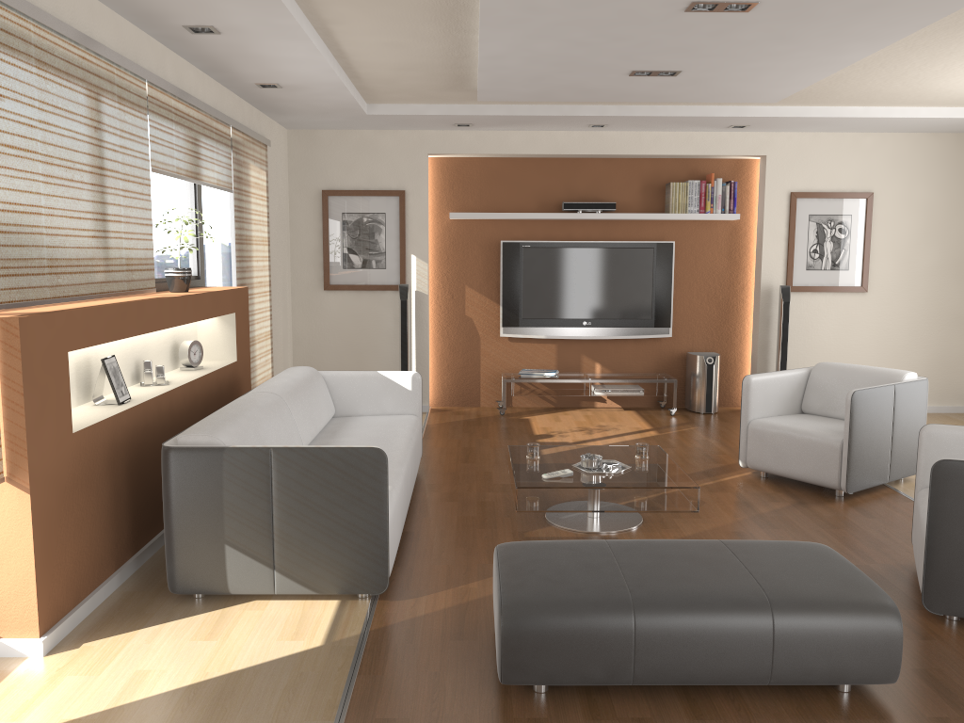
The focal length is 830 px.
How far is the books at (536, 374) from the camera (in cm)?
761.1
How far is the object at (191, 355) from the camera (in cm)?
500.5
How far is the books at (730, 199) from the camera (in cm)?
758.8
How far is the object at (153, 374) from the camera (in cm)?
443.0
